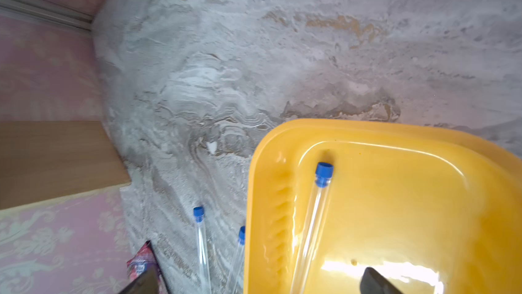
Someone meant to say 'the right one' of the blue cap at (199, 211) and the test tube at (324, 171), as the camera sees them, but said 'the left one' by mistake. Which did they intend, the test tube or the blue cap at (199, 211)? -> the test tube
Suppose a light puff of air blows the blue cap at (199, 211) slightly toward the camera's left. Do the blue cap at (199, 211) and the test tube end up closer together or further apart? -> further apart
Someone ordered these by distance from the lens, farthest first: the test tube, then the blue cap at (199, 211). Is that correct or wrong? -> wrong
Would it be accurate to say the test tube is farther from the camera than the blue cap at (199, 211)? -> no
